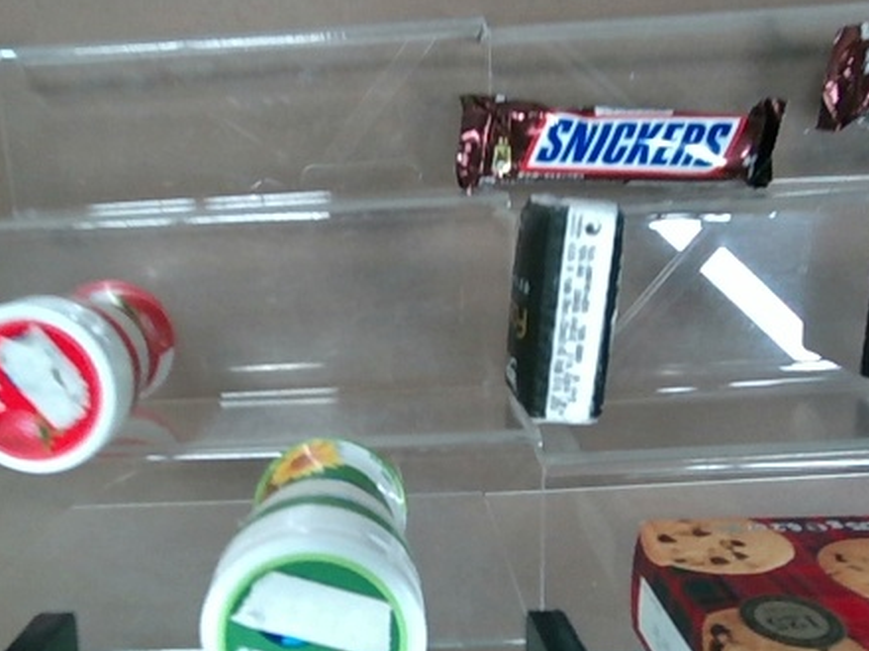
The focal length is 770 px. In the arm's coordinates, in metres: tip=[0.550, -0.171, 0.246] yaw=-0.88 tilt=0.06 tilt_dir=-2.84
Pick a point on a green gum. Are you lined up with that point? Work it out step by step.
Green gum: pixel (317, 596)
Spot straight below the gripper: (315, 564)
Error right in the image ≈ 0.000 m
Error up in the image ≈ -0.008 m
Image right, in the arm's axes = (cos(yaw), sin(yaw)) = (cos(-0.88), sin(-0.88)) = (0.637, -0.771)
Image up, in the arm's axes = (-sin(yaw), cos(yaw)) = (0.771, 0.637)
Move = error right · image right + error up · image up = 0.000 · (0.637, -0.771) + (-0.008) · (0.771, 0.637) = (-0.006, -0.005) m
New position = tip + move = (0.550, -0.171) + (-0.006, -0.005) = (0.544, -0.176) m
Distance to move = √((-0.006)² + (-0.005)²) = 0.008 m
Lined up (within 0.02 m)? 0.008 < 0.02, so yes
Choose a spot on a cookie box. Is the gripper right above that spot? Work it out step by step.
Cookie box: pixel (808, 642)
Spot straight below the gripper: (315, 564)
Error right in the image ≈ 0.123 m
Error up in the image ≈ -0.027 m
Image right, in the arm's axes = (cos(yaw), sin(yaw)) = (cos(-0.88), sin(-0.88)) = (0.637, -0.771)
Image up, in the arm's axes = (-sin(yaw), cos(yaw)) = (0.771, 0.637)
Move = error right · image right + error up · image up = 0.123 · (0.637, -0.771) + (-0.027) · (0.771, 0.637) = (0.058, -0.112) m
New position = tip + move = (0.550, -0.171) + (0.058, -0.112) = (0.608, -0.283) m
Distance to move = √(0.058² + (-0.112)²) = 0.126 m
Lined up (within 0.02 m)? 0.126 ≥ 0.02, so no
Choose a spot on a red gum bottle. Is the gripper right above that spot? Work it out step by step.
Red gum bottle: pixel (54, 374)
Spot straight below the gripper: (315, 564)
Error right in the image ≈ -0.084 m
Error up in the image ≈ 0.035 m
Image right, in the arm's axes = (cos(yaw), sin(yaw)) = (cos(-0.88), sin(-0.88)) = (0.637, -0.771)
Image up, in the arm's axes = (-sin(yaw), cos(yaw)) = (0.771, 0.637)
Move = error right · image right + error up · image up = -0.084 · (0.637, -0.771) + 0.035 · (0.771, 0.637) = (-0.027, 0.087) m
New position = tip + move = (0.550, -0.171) + (-0.027, 0.087) = (0.523, -0.084) m
Distance to move = √((-0.027)² + 0.087²) = 0.091 m
Lined up (within 0.02 m)? 0.091 ≥ 0.02, so no
